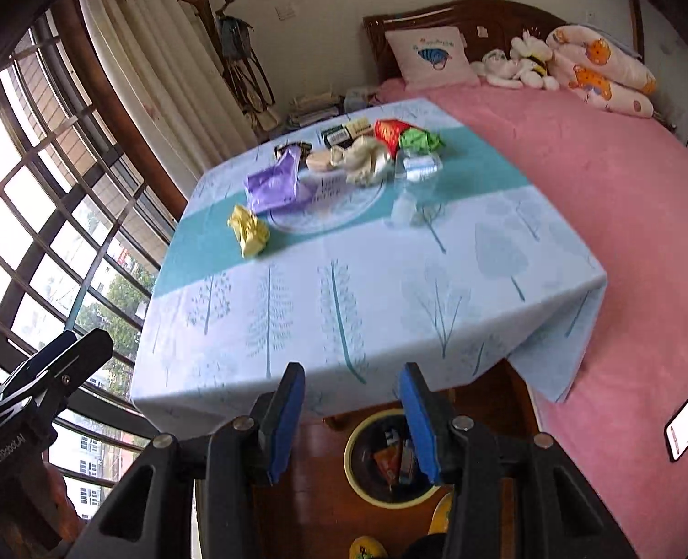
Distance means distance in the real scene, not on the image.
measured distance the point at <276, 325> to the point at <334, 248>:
0.12 m
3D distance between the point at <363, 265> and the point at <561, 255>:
0.24 m
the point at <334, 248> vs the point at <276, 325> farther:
the point at <334, 248>
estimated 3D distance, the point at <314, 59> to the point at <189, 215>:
1.20 m
